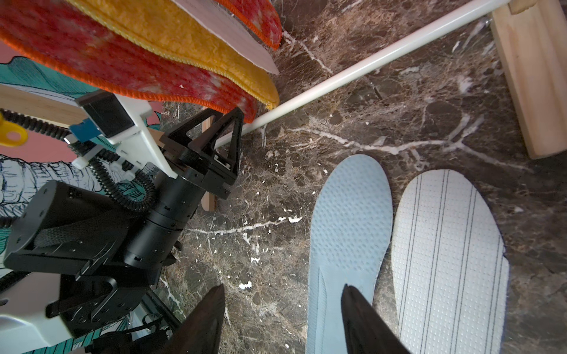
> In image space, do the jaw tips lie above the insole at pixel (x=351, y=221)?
No
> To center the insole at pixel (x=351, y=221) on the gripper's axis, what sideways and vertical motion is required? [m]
Right 0.075 m, down 0.044 m
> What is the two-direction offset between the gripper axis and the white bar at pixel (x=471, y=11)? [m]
Right 0.146 m, up 0.130 m
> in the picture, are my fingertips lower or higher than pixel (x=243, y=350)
Higher
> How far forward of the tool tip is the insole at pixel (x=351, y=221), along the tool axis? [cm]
11.1 cm
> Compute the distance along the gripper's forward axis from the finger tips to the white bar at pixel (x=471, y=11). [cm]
13.1 cm
